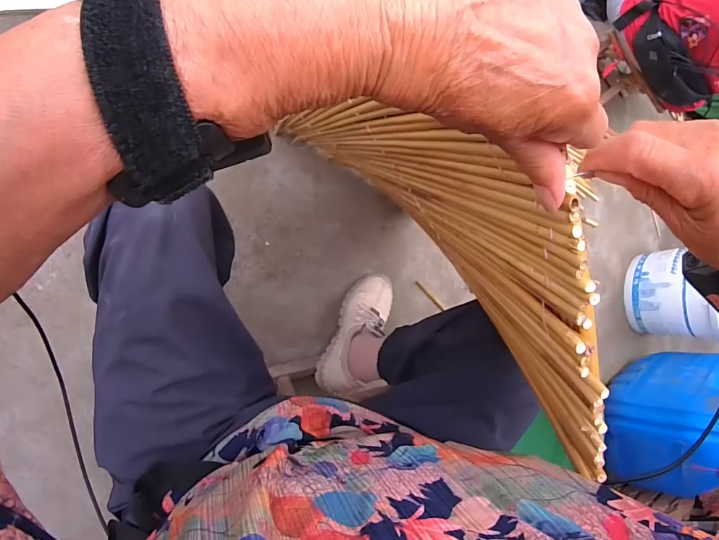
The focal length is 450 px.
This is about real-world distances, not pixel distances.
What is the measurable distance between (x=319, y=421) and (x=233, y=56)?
331 millimetres

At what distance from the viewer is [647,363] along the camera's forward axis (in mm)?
1088

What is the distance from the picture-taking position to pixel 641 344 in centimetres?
126.0

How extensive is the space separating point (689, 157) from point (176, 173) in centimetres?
20.6

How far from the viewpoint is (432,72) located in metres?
0.126

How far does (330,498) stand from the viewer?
22.2 centimetres

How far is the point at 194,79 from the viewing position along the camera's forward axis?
3.77 inches

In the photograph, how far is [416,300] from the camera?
0.902 metres

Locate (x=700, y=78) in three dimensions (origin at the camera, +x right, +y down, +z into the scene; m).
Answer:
(0.859, -0.462, 0.801)

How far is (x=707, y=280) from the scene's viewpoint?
0.757 ft

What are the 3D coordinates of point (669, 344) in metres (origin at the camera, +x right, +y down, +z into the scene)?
(1.150, 0.309, 1.362)

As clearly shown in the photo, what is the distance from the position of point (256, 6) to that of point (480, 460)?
0.967ft

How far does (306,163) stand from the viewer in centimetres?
81.4

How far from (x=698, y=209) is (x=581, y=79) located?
101 mm

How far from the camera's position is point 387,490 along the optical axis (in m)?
0.238

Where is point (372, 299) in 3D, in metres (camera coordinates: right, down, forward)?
(0.023, 0.053, 0.808)
